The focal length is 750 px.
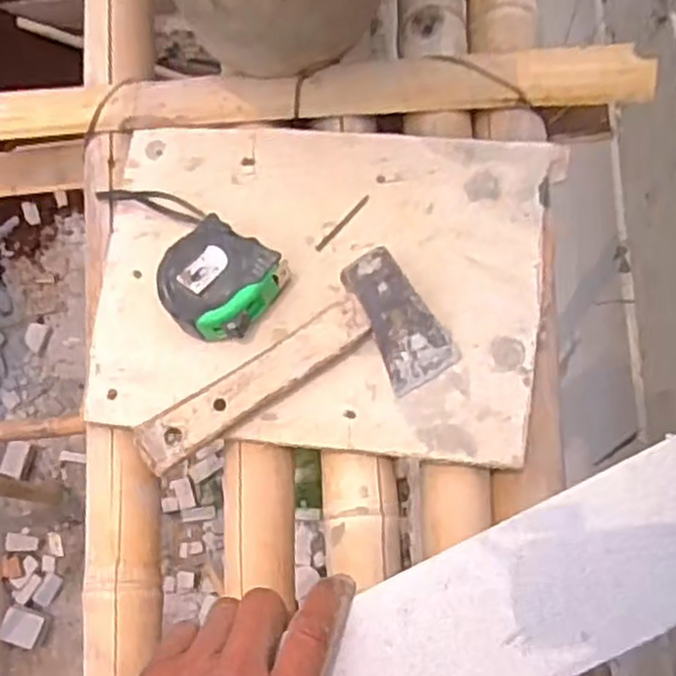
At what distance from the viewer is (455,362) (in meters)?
0.555

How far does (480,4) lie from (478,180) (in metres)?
0.170

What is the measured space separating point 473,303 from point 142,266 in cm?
25.3

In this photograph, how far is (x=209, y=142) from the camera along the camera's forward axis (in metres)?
0.639

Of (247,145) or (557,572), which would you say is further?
(247,145)

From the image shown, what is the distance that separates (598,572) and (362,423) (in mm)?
248

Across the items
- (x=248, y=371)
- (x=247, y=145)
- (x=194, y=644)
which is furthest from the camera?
(x=247, y=145)

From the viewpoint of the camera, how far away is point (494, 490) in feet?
1.833

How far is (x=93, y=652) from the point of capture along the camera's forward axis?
20.27 inches

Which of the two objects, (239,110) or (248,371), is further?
(239,110)

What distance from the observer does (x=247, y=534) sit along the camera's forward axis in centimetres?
54.3

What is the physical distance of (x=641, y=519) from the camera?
32.8cm

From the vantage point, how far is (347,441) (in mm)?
543

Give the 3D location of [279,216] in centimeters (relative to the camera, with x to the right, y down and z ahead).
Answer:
(-4.6, -8.5, 60.7)

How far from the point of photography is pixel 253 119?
25.55 inches

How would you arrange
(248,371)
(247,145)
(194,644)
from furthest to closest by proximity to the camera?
(247,145) > (248,371) > (194,644)

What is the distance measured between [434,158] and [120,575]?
393 millimetres

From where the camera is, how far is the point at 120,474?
55.9cm

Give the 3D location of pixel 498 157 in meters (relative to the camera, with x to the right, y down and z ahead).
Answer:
(0.116, -0.124, 0.611)

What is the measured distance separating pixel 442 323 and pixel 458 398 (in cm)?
5.7

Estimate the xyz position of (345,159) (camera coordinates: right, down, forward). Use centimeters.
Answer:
(0.3, -12.7, 62.3)

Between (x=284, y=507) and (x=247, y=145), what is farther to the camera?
(x=247, y=145)

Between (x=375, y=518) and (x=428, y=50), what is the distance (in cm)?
37.2
